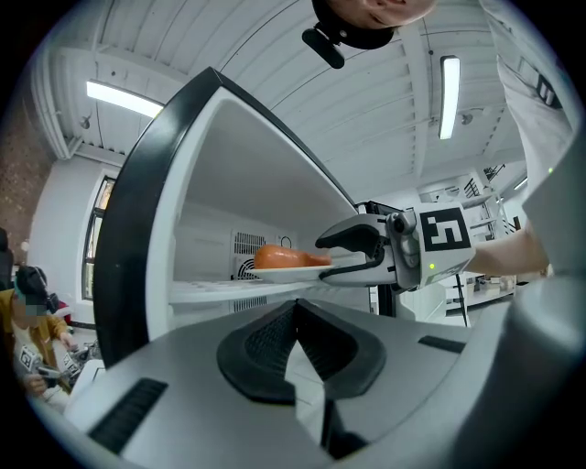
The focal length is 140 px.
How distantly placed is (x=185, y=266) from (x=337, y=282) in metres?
0.243

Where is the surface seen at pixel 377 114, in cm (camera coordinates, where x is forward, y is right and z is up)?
(134.1, 111.5, 159.2)

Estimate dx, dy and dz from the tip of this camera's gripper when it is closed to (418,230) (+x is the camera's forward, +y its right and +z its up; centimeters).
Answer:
(1.8, 13.5, 5.7)

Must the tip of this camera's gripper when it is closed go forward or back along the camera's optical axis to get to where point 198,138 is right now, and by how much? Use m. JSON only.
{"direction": "back", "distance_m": 0.047}

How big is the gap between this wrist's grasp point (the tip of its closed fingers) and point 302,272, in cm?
5.8

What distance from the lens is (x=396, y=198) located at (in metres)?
5.955

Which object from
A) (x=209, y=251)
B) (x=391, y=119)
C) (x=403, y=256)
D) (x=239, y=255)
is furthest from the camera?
(x=391, y=119)

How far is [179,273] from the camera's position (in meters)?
0.185

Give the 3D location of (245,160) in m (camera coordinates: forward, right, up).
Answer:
(0.155, -0.060, 0.091)

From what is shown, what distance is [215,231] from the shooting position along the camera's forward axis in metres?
0.248

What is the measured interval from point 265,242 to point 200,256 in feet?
0.511

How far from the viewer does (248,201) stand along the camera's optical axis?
0.814 ft

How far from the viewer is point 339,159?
2278 mm

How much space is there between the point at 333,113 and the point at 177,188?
211.1 centimetres

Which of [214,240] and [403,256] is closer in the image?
[403,256]

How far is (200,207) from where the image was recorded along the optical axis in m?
0.227

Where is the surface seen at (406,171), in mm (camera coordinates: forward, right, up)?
(2440, 2522, 1389)

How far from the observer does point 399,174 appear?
256.3cm

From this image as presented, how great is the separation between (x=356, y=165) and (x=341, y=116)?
113.6 cm

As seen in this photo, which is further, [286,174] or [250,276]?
[250,276]

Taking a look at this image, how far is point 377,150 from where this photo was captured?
1984 mm

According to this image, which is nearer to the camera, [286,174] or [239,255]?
[286,174]

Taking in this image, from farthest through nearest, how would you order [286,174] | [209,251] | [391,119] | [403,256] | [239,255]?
1. [391,119]
2. [239,255]
3. [209,251]
4. [286,174]
5. [403,256]

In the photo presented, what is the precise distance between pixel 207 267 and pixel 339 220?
0.322 metres

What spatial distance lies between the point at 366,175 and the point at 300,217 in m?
3.071

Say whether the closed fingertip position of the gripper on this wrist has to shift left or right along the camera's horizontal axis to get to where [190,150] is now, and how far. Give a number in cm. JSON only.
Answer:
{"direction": "left", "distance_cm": 6.5}

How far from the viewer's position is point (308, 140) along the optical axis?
1861mm
